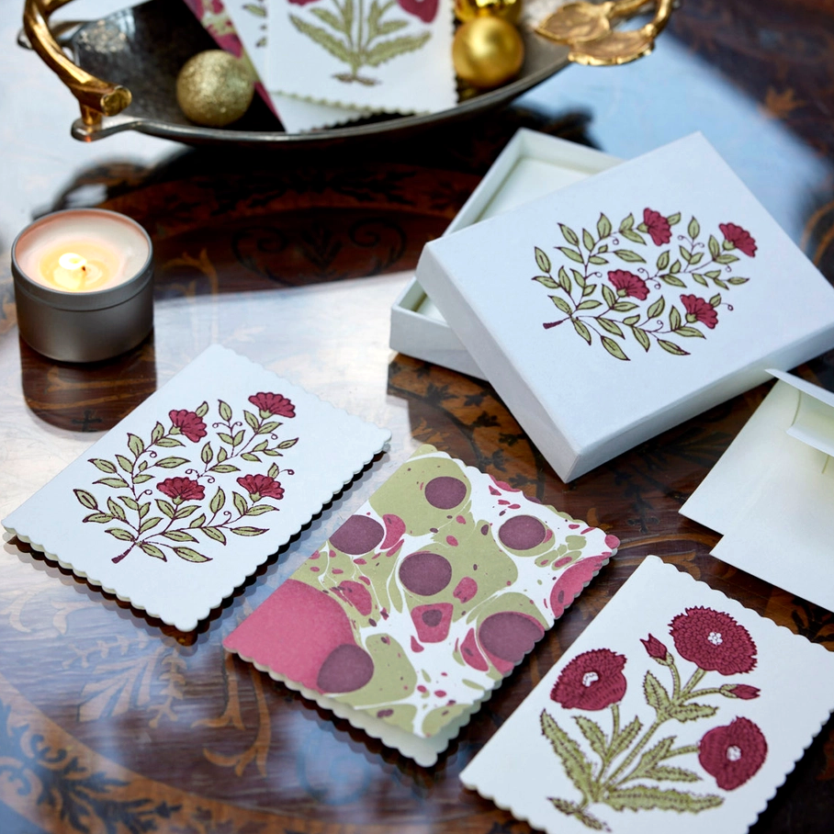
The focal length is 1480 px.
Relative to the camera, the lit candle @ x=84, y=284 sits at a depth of 63.6 centimetres.
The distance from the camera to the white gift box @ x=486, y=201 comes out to 73.3 centimetres.
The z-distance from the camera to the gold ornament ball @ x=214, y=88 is 72.2 centimetres.
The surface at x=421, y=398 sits 66.3 centimetres from the camera.
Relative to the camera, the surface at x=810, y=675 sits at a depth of 57.7 centimetres.
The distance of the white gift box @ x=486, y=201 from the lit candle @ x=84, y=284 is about 20.8 centimetres.
